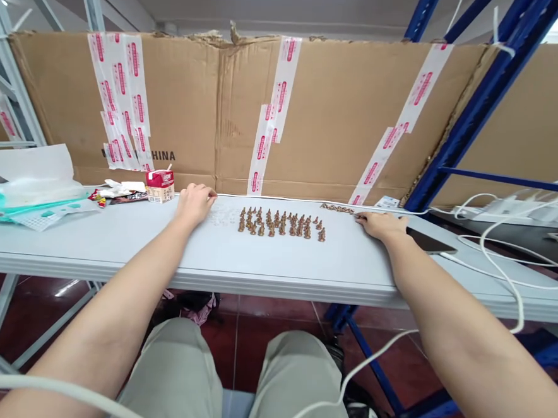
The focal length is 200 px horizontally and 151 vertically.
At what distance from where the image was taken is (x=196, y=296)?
943 mm

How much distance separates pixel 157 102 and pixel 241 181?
1.151 feet

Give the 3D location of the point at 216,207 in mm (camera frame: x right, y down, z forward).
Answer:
(-158, -6, 483)

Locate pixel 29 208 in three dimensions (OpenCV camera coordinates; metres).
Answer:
(-0.450, 0.001, 0.265)

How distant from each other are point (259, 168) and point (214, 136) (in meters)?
0.173

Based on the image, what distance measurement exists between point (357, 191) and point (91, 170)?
32.75 inches

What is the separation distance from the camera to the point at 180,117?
465 millimetres

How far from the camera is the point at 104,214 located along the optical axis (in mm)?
371

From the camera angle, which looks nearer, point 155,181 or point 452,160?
point 155,181

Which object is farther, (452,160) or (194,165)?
(452,160)

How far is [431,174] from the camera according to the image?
2.117ft

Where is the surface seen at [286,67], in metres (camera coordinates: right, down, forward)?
(0.016, -0.422, 0.443)

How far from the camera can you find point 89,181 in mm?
512

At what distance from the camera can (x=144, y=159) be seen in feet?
1.648

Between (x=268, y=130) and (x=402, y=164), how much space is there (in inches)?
15.73

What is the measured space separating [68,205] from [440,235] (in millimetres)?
793

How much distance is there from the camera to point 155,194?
1.457ft

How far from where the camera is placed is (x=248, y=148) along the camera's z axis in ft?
1.763

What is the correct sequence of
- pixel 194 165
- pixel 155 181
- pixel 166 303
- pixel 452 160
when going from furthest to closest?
pixel 166 303 > pixel 452 160 > pixel 194 165 > pixel 155 181

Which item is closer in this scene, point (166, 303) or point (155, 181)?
point (155, 181)

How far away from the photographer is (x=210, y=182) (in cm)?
57.7

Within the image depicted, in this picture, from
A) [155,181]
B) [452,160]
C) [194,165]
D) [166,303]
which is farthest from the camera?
[166,303]

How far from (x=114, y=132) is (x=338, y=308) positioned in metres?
1.267
